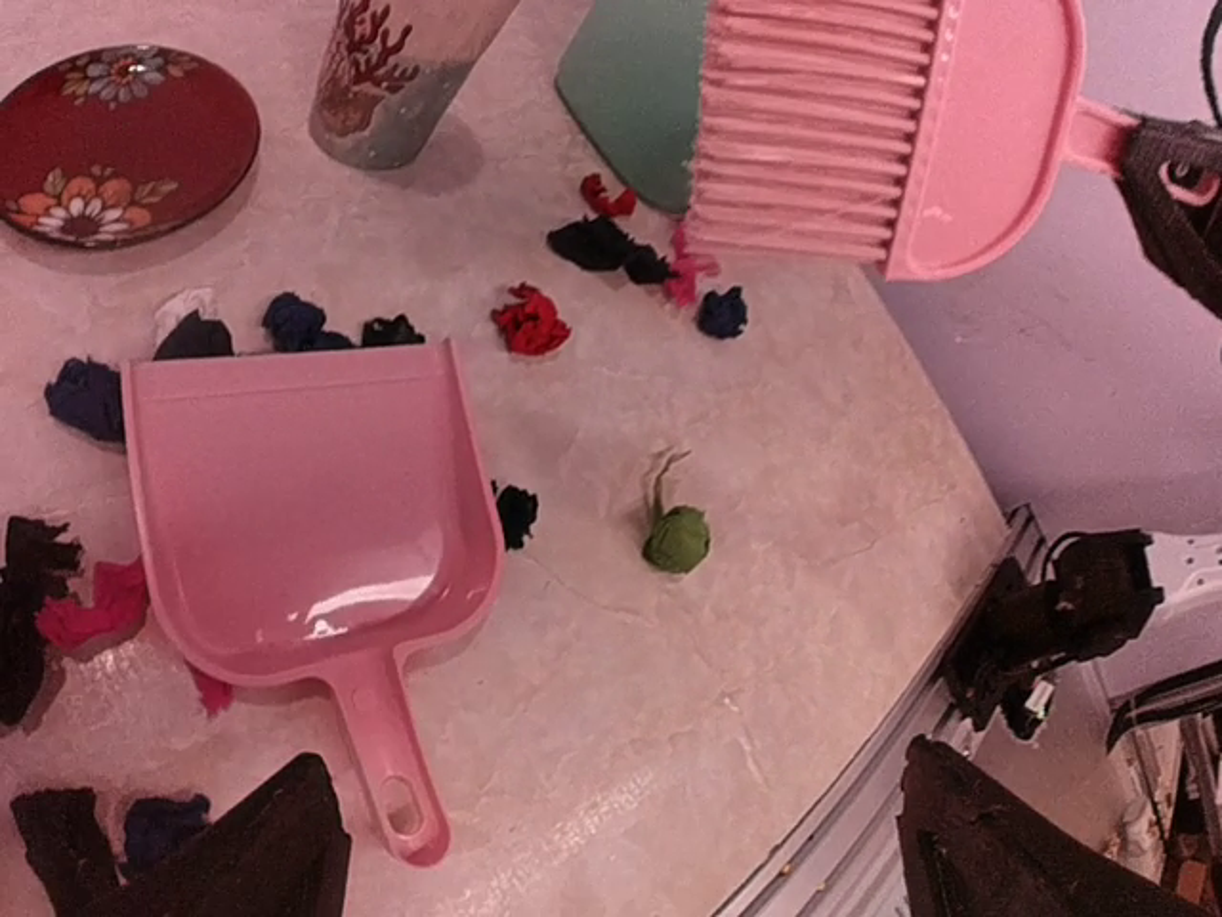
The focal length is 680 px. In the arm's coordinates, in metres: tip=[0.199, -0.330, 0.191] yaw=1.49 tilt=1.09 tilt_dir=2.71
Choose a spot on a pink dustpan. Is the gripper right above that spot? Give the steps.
Pink dustpan: pixel (319, 530)
Going straight down, the gripper lands at: (374, 797)
Gap right in the picture ≈ -0.032 m
Gap up in the picture ≈ 0.101 m
Picture right, in the arm's axes = (cos(yaw), sin(yaw)) = (cos(1.49), sin(1.49)) = (0.081, 0.997)
Picture up, in the arm's axes = (-sin(yaw), cos(yaw)) = (-0.997, 0.081)
Move = gap right * picture right + gap up * picture up = -0.032 * (0.081, 0.997) + 0.101 * (-0.997, 0.081) = (-0.103, -0.024) m
Goal = tip + move = (0.199, -0.330) + (-0.103, -0.024) = (0.096, -0.354) m
Length of the move = sqrt((-0.103)^2 + (-0.024)^2) = 0.106 m
Lined up (within 0.02 m)? 0.106 >= 0.02, so no
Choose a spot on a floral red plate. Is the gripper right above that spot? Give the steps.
Floral red plate: pixel (128, 142)
Going straight down, the gripper lands at: (374, 797)
Gap right in the picture ≈ -0.194 m
Gap up in the picture ≈ 0.277 m
Picture right, in the arm's axes = (cos(yaw), sin(yaw)) = (cos(1.49), sin(1.49)) = (0.081, 0.997)
Picture up, in the arm's axes = (-sin(yaw), cos(yaw)) = (-0.997, 0.081)
Move = gap right * picture right + gap up * picture up = -0.194 * (0.081, 0.997) + 0.277 * (-0.997, 0.081) = (-0.292, -0.171) m
Goal = tip + move = (0.199, -0.330) + (-0.292, -0.171) = (-0.093, -0.501) m
Length of the move = sqrt((-0.292)^2 + (-0.171)^2) = 0.338 m
Lined up (within 0.02 m)? 0.338 >= 0.02, so no
